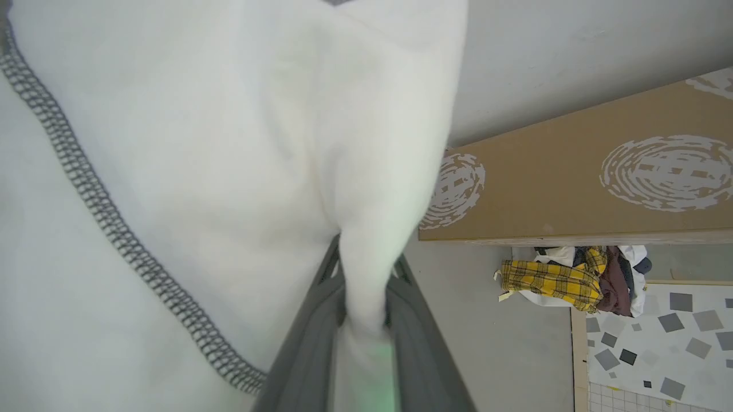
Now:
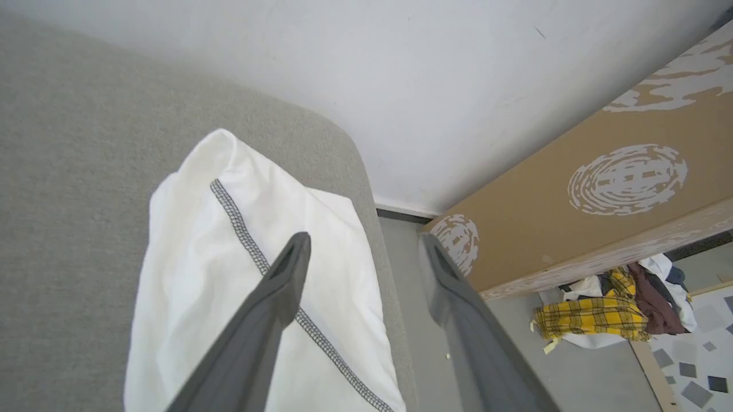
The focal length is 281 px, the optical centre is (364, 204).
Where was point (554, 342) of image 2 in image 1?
[509, 293]
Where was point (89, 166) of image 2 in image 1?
out of view
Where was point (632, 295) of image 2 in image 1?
[599, 273]
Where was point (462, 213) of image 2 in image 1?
[475, 155]
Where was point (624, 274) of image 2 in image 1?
[600, 253]
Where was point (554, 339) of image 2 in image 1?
[511, 290]
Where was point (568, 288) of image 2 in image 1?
[543, 251]
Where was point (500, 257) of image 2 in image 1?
[498, 212]
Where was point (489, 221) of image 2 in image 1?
[501, 172]
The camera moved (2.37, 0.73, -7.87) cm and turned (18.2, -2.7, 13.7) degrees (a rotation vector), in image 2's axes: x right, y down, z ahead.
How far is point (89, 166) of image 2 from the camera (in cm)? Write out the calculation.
In image 1: out of view, so can't triangulate
Depth ≈ 19.1 cm
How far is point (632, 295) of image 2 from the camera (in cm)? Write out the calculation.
In image 1: (599, 273)
Lens distortion: too large to triangulate
Depth ≈ 84.2 cm
